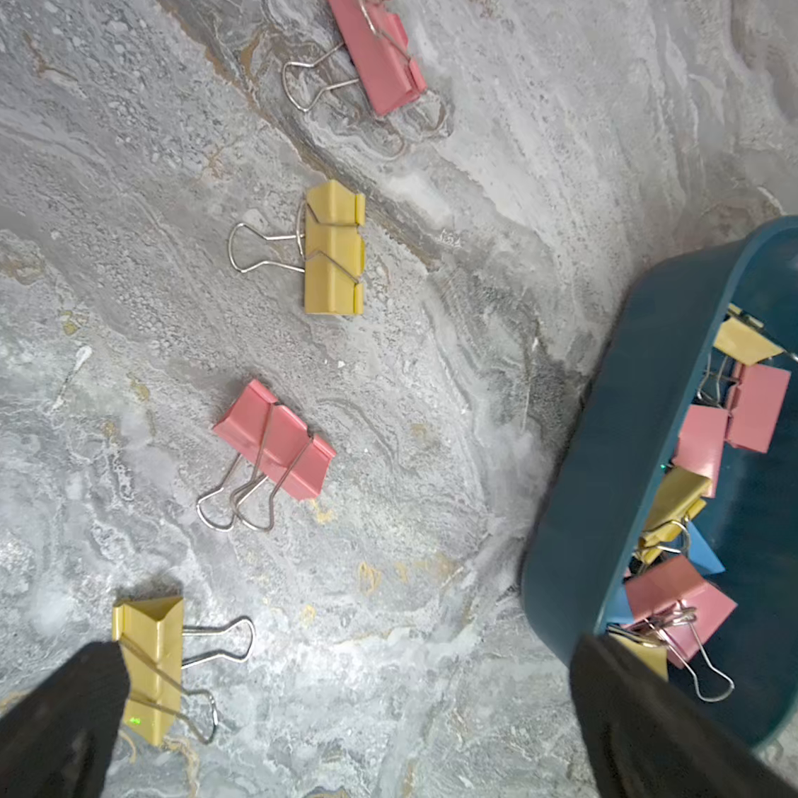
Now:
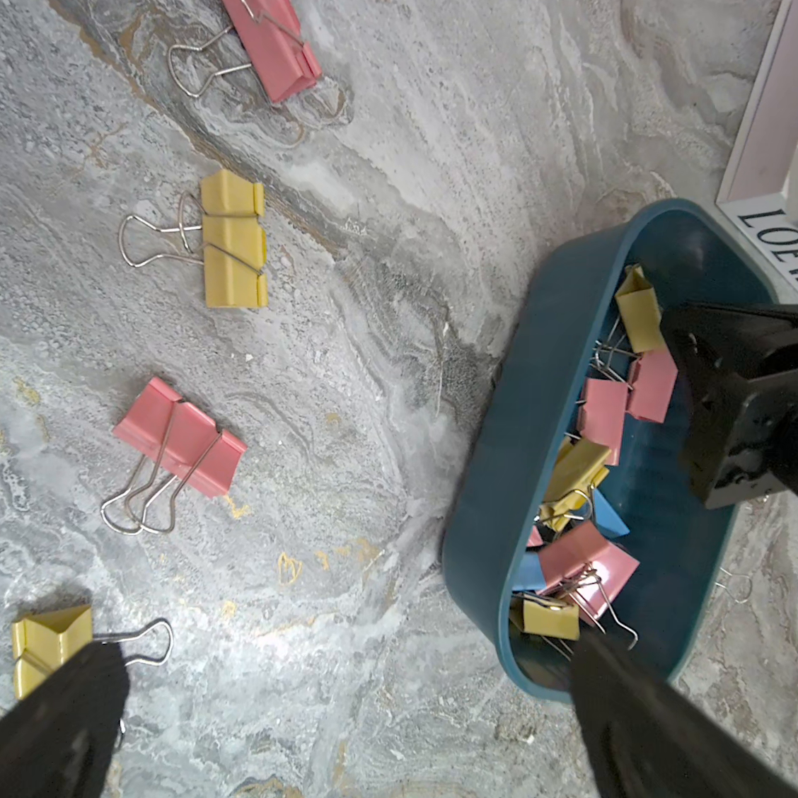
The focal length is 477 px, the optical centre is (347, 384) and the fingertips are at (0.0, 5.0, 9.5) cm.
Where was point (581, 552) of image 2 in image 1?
[672, 588]
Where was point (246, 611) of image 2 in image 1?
[325, 617]
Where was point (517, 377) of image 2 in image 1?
[610, 397]
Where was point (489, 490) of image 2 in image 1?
[578, 514]
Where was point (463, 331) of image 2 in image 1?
[552, 347]
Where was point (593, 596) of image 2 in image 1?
[683, 636]
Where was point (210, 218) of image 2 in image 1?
[318, 227]
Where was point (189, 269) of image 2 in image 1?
[290, 276]
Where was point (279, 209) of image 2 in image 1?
[377, 219]
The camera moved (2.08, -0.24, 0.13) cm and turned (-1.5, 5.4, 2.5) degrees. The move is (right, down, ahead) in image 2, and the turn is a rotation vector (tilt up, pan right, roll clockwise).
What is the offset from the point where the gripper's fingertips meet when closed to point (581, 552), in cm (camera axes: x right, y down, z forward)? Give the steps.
In image 1: (672, 588)
Lens distortion: small
Corrected for the turn = (672, 588) rotated by (1.5, -5.4, -2.5) degrees = (615, 550)
Disparity in x = 615 - 581 = 34 px
Pixels from centre = 615 - 347 = 268 px
Depth = (focal length * move right - pixels from centre * move ahead) / disparity = (477 * 2.08 - 268 * 0.13) / 34 = (992.16 - 34.84) / 34 = 957.32 / 34 = 28.2 cm
Right of the camera ~ 13.8 cm
Down from the camera ~ 9.3 cm
From the fingertips = (right, down, depth) - fingertips = (13.8, 9.3, 28.2) - (0.0, 5.0, 9.5) = (13.8, 4.3, 18.7) cm
Between the fingers? no
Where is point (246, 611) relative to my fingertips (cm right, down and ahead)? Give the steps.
In image 1: (325, 617)
Lens distortion: small
Corrected for the turn = (325, 617) rotated by (1.5, -5.4, -2.5) degrees = (290, 605)
Disparity in x = 290 - 246 = 44 px
Pixels from centre = 290 - 347 = -57 px
Depth = (focal length * move right - pixels from centre * move ahead) / disparity = (477 * 2.08 - (-57) * 0.13) / 44 = (992.16 - (-7.41)) / 44 = 999.57 / 44 = 22.7 cm
Right of the camera ~ -4.8 cm
Down from the camera ~ 10.1 cm
From the fingertips = (right, down, depth) - fingertips = (-4.8, 10.1, 22.7) - (0.0, 5.0, 9.5) = (-4.8, 5.1, 13.2) cm
Between the fingers? no
